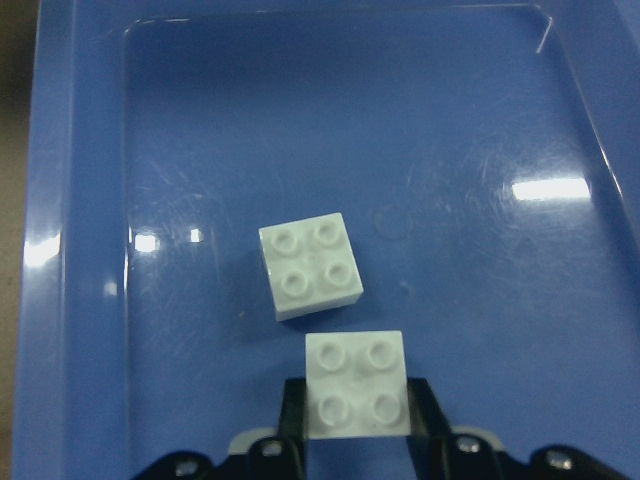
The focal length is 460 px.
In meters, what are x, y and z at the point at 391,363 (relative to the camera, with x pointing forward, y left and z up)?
(0.146, -0.021, -0.040)

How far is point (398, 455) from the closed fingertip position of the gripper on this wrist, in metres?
0.03

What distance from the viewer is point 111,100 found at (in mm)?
199

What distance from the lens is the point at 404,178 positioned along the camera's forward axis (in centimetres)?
20.4

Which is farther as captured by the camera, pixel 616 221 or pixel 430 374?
pixel 616 221

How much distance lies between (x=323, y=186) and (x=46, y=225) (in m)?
0.10

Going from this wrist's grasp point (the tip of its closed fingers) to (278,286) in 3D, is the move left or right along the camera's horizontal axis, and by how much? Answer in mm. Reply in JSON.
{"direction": "left", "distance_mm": 28}

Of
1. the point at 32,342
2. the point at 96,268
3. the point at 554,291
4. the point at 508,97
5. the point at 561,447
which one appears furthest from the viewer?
the point at 508,97

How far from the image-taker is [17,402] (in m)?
0.14

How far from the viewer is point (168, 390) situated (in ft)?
0.55

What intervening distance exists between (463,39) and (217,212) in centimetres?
15.2

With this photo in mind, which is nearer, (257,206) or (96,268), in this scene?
(96,268)

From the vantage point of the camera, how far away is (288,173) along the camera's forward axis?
20.0 centimetres

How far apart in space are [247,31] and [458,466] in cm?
20.4

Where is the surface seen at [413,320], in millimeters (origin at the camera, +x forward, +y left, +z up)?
(183, -35, -33)

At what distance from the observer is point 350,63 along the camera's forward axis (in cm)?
22.2

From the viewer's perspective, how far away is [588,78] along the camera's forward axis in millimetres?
227

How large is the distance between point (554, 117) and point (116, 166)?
0.660ft

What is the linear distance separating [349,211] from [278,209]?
0.03m

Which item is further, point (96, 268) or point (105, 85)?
point (105, 85)

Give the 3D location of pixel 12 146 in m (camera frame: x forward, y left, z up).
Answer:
(0.193, 0.132, 0.038)

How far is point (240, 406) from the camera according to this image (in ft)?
0.55

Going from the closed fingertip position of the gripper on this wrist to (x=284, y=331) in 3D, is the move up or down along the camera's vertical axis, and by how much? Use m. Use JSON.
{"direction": "up", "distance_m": 0.024}

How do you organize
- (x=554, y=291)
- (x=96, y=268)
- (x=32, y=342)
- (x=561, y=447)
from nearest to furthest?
(x=561, y=447)
(x=32, y=342)
(x=96, y=268)
(x=554, y=291)

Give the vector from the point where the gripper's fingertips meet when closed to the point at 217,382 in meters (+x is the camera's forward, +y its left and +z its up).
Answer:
(0.009, 0.051, 0.007)

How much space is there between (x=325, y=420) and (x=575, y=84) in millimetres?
203

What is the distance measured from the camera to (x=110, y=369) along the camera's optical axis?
0.535ft
